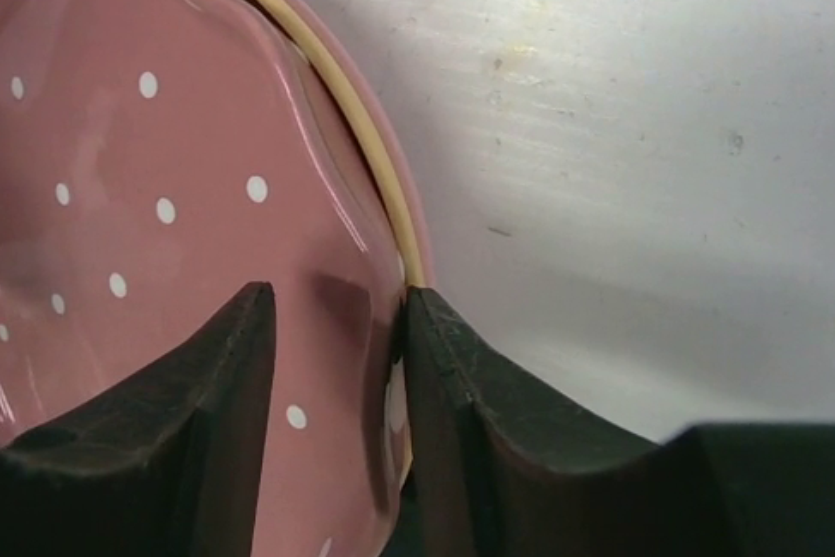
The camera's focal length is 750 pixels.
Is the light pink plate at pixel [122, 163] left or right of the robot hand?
left
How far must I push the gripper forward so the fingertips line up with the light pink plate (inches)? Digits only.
1.9
